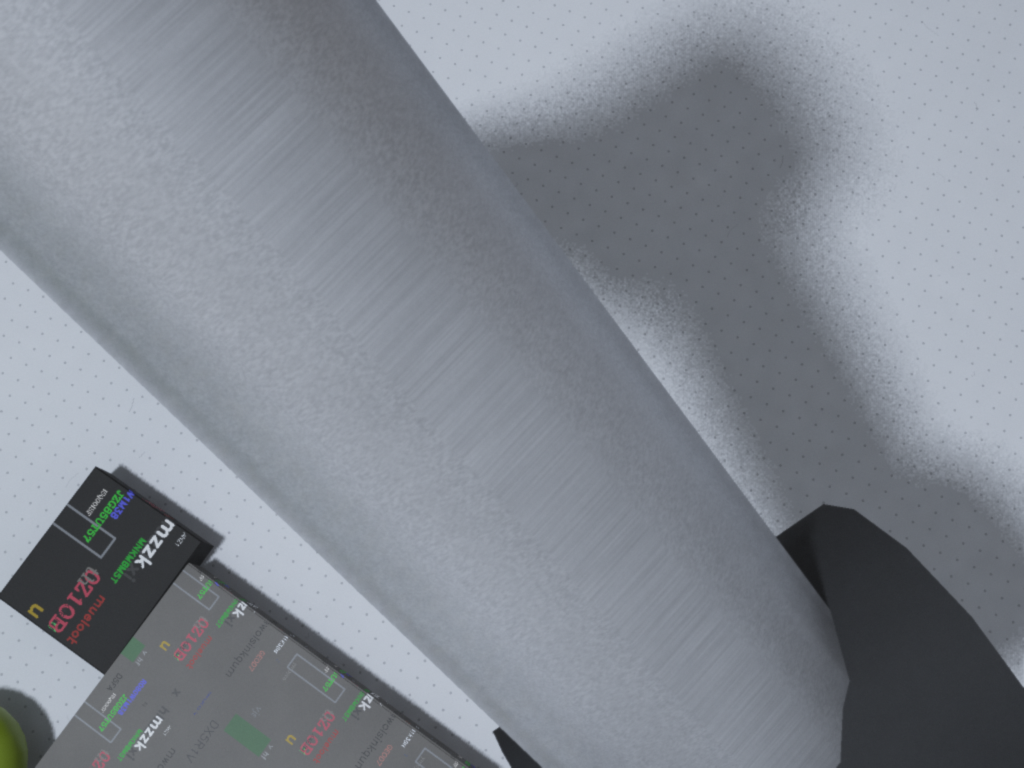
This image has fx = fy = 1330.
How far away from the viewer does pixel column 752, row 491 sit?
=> roughly 71.8 centimetres
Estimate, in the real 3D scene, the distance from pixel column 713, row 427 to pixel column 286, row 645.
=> roughly 25.5 centimetres
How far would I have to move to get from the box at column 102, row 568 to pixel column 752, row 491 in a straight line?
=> roughly 34.4 centimetres
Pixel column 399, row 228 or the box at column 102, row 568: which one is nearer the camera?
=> pixel column 399, row 228
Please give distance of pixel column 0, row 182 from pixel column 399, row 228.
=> roughly 5.8 centimetres
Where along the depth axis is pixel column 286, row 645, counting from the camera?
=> roughly 67.0 centimetres
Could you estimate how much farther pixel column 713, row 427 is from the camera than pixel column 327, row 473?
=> roughly 50.5 centimetres
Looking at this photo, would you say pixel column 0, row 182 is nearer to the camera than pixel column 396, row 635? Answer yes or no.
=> yes
